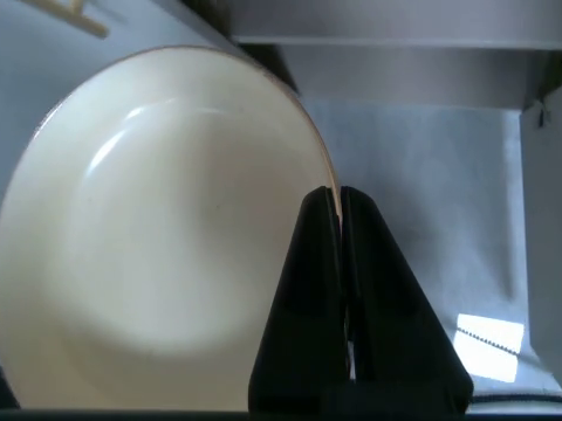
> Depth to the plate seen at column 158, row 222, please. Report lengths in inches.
Approximately 6.9 inches.
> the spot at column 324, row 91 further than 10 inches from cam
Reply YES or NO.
YES.
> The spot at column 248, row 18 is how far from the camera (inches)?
Approximately 17.6 inches.
